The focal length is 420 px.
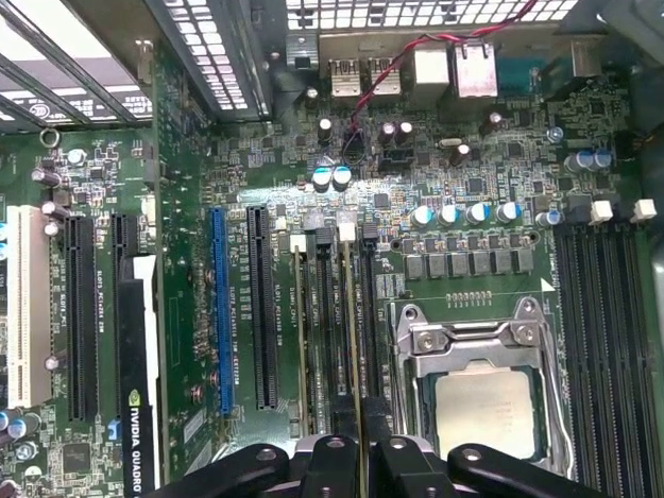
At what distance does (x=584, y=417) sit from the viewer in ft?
0.63

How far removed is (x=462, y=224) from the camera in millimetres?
199

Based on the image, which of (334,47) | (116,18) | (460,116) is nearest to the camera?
(116,18)

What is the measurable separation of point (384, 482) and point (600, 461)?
147 millimetres

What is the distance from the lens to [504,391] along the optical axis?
7.34 inches

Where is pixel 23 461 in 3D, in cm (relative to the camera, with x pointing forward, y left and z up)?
(18.4, 13.7, -9.4)

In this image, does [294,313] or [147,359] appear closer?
[147,359]

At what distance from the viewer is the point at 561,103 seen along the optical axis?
0.21 meters

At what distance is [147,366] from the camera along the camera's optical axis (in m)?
0.12

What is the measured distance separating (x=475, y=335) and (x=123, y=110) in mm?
186

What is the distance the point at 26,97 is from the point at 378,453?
184 millimetres

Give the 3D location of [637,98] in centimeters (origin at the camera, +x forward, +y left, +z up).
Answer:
(20.3, -14.8, 7.3)

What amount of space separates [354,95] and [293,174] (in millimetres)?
45

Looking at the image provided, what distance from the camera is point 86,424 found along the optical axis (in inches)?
7.32

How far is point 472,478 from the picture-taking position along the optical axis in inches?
3.75

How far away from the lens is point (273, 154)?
0.20 m

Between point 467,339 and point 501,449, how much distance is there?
0.165ft

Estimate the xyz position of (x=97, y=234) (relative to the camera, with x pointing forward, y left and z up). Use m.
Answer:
(0.193, 0.109, 0.007)

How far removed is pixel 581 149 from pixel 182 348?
202mm

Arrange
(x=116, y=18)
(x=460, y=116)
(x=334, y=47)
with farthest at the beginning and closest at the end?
(x=460, y=116) > (x=334, y=47) > (x=116, y=18)

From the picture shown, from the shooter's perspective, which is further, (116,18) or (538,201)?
(538,201)

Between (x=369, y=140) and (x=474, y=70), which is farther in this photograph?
(x=369, y=140)

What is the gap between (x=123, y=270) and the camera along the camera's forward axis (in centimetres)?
12.8
